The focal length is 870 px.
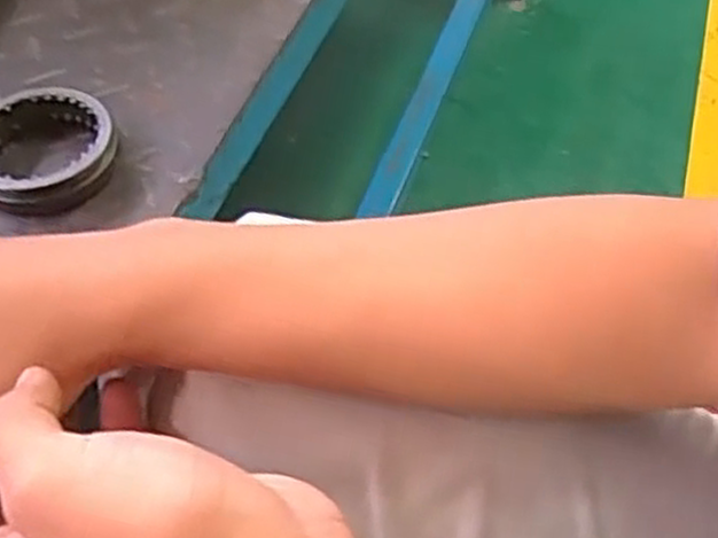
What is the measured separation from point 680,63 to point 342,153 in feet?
2.167

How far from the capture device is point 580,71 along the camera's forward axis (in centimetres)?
149.4

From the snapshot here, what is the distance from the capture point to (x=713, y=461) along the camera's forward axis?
0.399 m

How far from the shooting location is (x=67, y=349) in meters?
0.325

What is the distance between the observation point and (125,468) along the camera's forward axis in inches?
10.33

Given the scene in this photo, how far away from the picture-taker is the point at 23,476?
0.263 m

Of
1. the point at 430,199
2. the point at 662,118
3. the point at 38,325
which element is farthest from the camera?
the point at 662,118

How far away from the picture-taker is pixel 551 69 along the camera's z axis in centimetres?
148.1

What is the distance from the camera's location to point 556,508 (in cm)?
36.9

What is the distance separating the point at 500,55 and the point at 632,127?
26.1 cm

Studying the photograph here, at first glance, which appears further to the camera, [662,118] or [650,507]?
[662,118]

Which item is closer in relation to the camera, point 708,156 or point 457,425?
point 457,425

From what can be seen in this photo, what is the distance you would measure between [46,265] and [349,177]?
42.06 inches

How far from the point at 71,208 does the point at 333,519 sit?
25.0 cm

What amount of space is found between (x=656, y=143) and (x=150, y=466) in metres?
1.313

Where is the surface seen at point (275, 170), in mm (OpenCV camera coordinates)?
(-122, -152, 1346)

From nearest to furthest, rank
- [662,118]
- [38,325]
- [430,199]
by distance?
1. [38,325]
2. [430,199]
3. [662,118]

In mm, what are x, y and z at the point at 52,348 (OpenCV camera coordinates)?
(-103, 26, 323)

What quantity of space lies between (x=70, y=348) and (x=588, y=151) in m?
1.203

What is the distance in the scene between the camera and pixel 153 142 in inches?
19.47

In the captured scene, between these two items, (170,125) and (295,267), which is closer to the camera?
(295,267)

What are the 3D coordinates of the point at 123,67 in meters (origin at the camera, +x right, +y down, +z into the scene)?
(-0.137, -0.121, 0.532)

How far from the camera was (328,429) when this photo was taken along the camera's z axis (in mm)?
355
